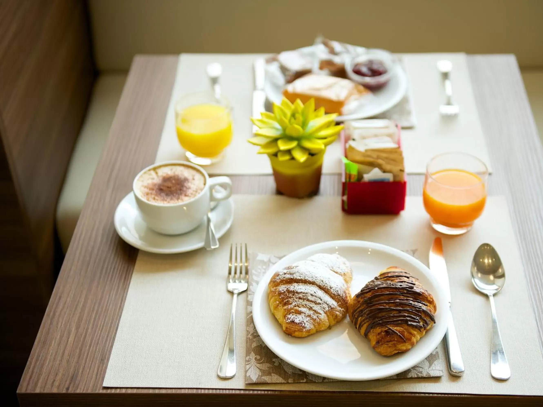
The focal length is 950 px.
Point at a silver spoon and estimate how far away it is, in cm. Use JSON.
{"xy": [489, 287], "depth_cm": 101.4}
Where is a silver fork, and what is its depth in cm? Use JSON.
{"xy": [235, 288], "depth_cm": 101.6}
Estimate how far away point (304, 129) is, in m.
1.120
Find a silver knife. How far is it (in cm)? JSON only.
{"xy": [446, 286], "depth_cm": 101.7}
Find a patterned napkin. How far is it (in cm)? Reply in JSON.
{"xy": [287, 372], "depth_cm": 92.9}
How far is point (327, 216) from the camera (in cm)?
112.3
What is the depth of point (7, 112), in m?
1.337
